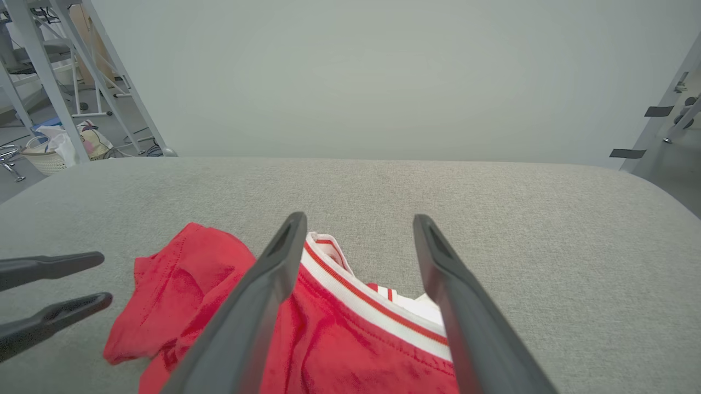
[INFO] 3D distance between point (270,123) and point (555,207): 23.6 inches
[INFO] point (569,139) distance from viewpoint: 21.6 inches
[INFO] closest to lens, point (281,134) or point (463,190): point (463,190)
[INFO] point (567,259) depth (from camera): 10.0 inches
